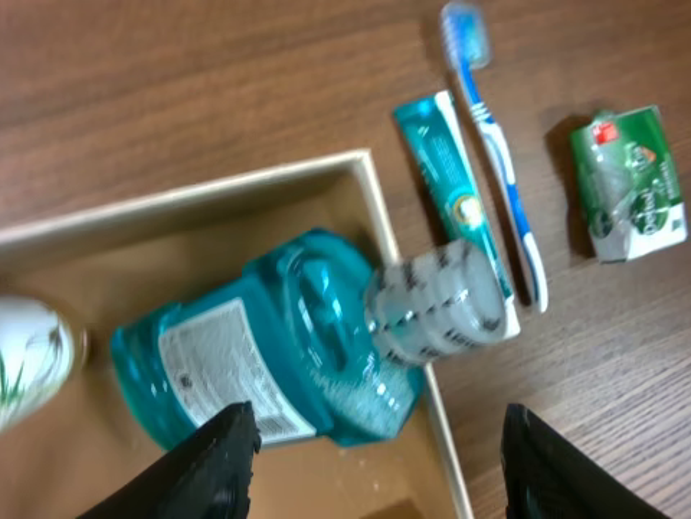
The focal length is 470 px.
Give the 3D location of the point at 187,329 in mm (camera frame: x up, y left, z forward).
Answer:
(-27, 61, 187)

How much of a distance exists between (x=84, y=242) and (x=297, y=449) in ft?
0.486

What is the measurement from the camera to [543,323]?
0.284m

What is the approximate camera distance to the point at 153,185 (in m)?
0.245

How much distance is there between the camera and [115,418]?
0.241m

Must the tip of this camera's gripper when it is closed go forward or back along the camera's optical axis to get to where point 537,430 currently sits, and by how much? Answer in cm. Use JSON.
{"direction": "back", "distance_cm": 1.9}

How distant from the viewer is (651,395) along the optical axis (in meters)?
0.298

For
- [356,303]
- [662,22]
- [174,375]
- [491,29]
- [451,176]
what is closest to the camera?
[356,303]

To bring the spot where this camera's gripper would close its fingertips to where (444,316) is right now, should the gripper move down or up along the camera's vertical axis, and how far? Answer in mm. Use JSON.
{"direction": "up", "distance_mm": 19}

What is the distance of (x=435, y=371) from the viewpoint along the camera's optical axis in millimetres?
271

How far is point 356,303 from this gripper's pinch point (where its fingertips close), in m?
0.057

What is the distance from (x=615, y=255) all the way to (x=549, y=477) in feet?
0.804

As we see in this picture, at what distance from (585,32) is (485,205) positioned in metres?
0.135

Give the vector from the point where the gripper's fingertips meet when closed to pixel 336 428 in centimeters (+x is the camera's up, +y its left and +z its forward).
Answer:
(-2.3, 0.9, 6.4)

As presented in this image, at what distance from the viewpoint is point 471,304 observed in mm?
122

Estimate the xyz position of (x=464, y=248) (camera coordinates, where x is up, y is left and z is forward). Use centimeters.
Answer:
(0.3, -3.4, 13.1)

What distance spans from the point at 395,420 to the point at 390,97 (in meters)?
0.185

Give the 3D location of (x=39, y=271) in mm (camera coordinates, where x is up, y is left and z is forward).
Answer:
(-6, 146, 234)

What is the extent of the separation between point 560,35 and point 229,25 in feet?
0.663

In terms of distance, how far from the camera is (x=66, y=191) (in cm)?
23.8

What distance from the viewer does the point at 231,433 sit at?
8.3 cm

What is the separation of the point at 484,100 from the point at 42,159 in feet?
0.784

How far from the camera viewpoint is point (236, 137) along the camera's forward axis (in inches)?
9.93

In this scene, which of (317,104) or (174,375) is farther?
(317,104)

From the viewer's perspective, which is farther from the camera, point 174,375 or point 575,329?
point 575,329

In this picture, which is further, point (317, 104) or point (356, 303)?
point (317, 104)

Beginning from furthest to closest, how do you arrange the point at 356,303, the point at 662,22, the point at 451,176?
1. the point at 662,22
2. the point at 451,176
3. the point at 356,303
